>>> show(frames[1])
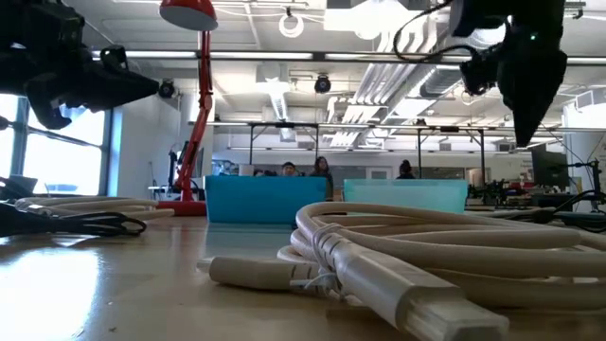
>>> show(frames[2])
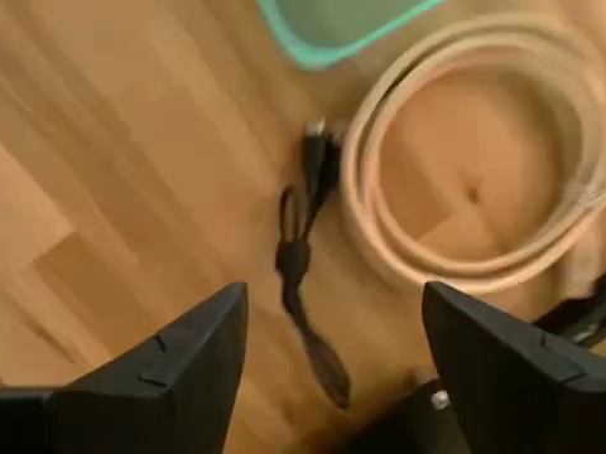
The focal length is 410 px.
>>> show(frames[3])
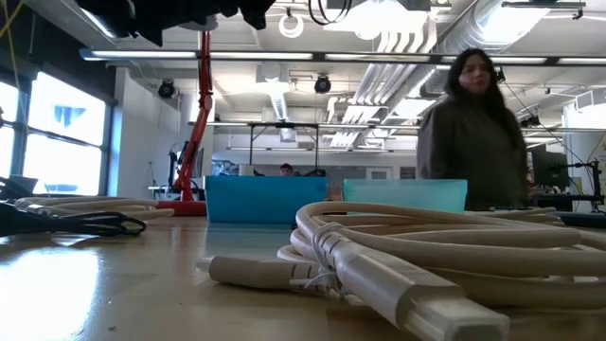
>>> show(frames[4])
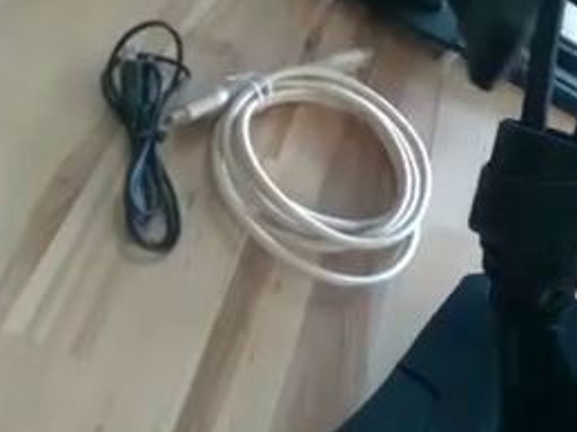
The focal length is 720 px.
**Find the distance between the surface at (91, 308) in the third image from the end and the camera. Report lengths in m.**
The distance from the camera to the surface at (91, 308) in the third image from the end is 0.221 m.

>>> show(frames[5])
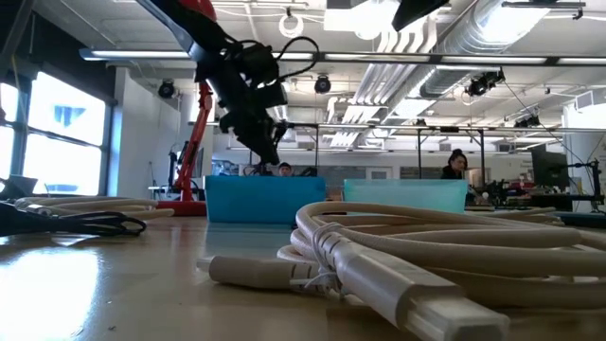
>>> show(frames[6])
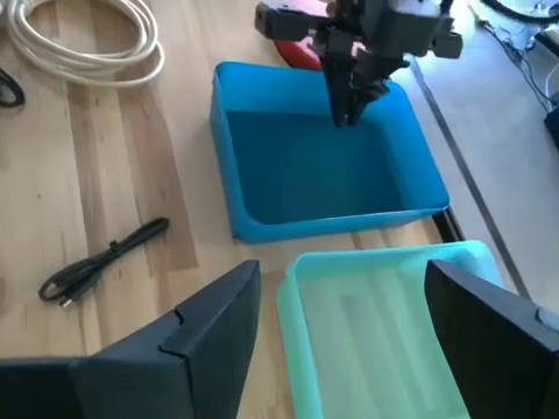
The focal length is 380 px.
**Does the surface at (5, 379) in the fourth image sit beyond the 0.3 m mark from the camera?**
yes

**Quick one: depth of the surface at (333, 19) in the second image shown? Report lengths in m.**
The distance between the lens and the surface at (333, 19) in the second image shown is 0.201 m.

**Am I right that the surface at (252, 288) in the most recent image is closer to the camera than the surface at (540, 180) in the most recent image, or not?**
yes

